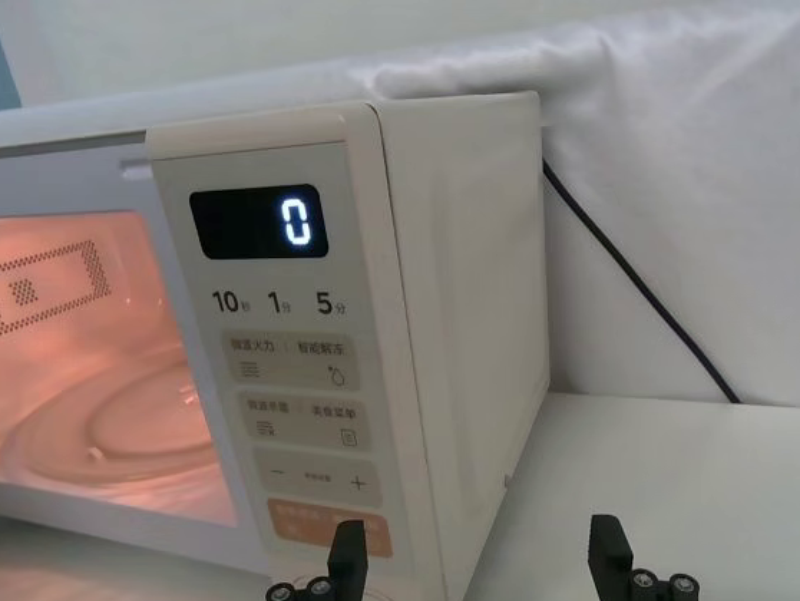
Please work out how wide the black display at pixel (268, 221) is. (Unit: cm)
Approx. 2.3cm.
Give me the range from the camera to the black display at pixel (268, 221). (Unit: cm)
Approx. 18.8cm.
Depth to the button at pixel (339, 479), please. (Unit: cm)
Approx. 22.7cm.
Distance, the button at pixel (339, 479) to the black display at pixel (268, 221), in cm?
Approx. 10.4cm.
